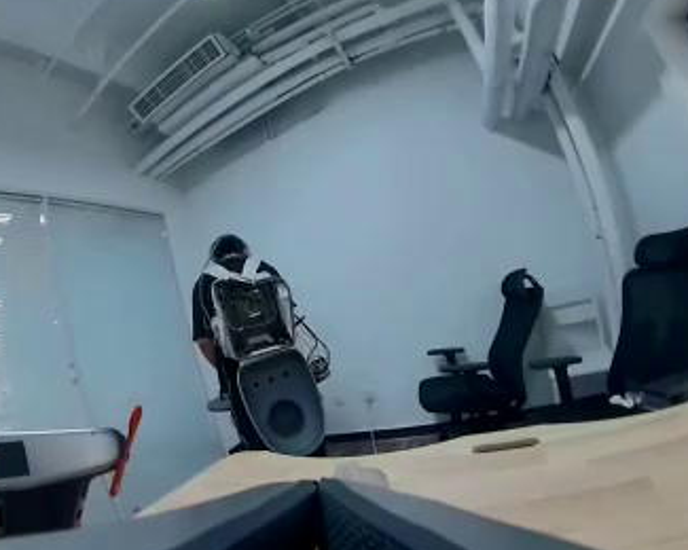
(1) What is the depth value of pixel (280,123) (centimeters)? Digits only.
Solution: 254.0
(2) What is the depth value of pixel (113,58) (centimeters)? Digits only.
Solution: 189.9
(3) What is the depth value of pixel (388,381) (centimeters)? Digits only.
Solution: 217.2
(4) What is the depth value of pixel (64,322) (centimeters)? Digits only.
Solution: 160.6
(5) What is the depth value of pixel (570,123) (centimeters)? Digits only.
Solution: 143.7
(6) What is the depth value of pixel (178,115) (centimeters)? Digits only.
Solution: 214.2
